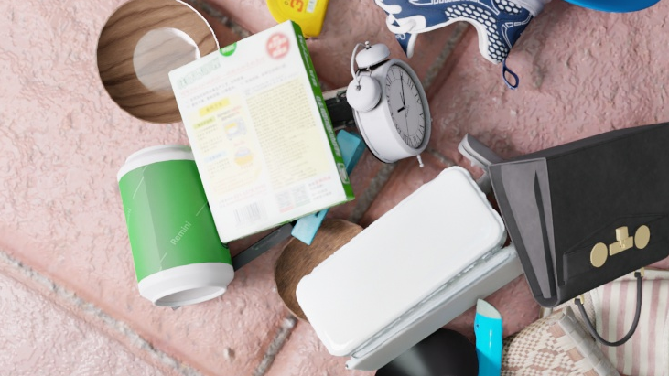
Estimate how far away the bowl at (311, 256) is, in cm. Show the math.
Edge pixels: (348, 220), (291, 312)
Physical size: about 11.0 cm
Size in pixels = sqrt((348 - 291)^2 + (312 - 220)^2) = 108 px
Focal length: about 840 px
Distance = focal length * physical size / size in pixels = 840 * 11.0 / 108 = 85.6 cm
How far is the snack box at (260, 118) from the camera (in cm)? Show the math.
Edge pixels: (231, 44), (290, 221)
Physical size: about 17.1 cm
Size in pixels = sqrt((290 - 231)^2 + (221 - 44)^2) = 187 px
Distance = focal length * physical size / size in pixels = 840 * 17.1 / 187 = 76.8 cm
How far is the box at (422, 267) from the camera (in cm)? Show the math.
Edge pixels: (316, 335), (497, 211)
Physical size: about 21.4 cm
Size in pixels = sqrt((497 - 316)^2 + (335 - 211)^2) = 219 px
Distance = focal length * physical size / size in pixels = 840 * 21.4 / 219 = 82.1 cm
